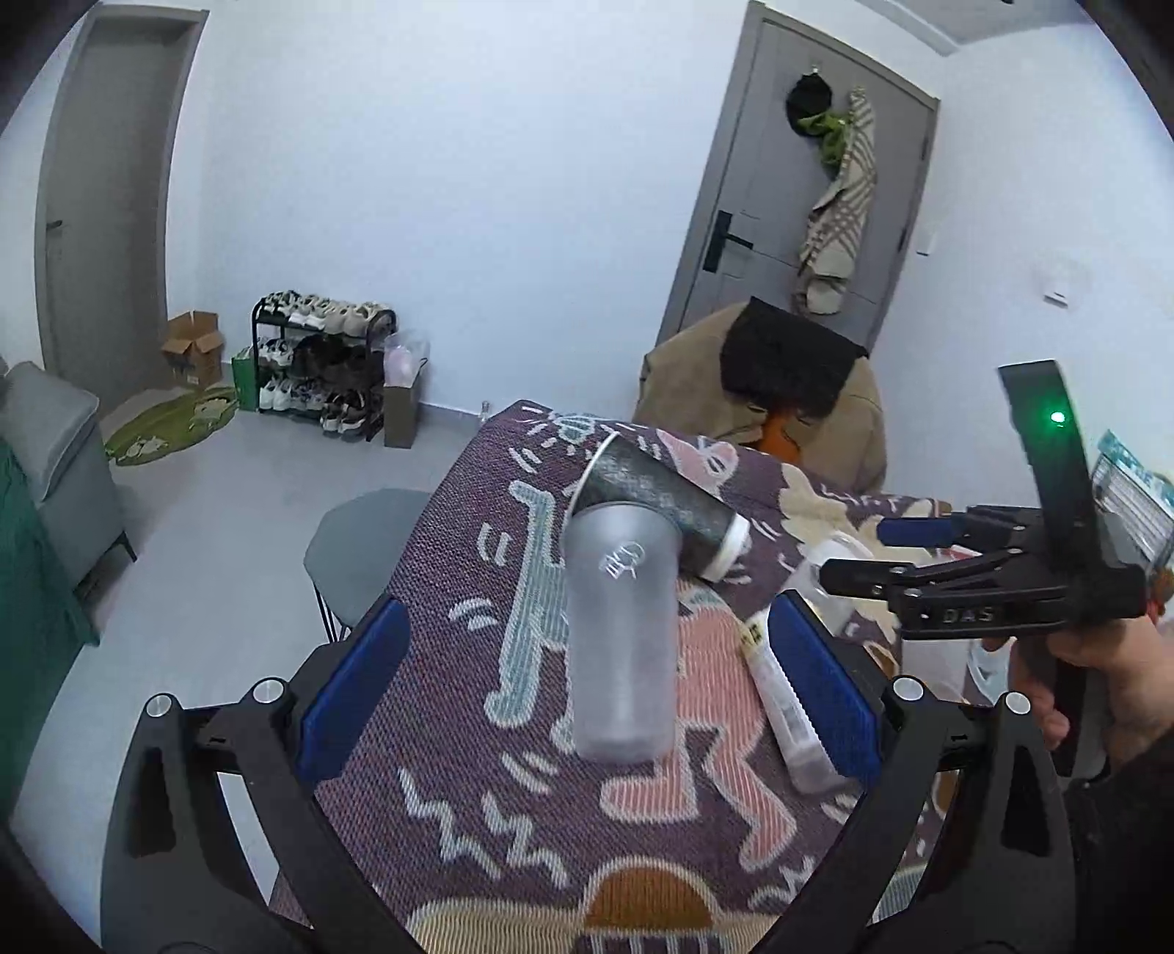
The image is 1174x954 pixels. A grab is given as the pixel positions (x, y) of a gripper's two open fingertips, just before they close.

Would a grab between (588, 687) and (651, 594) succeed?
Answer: No

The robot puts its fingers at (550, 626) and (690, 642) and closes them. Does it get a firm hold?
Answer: Yes

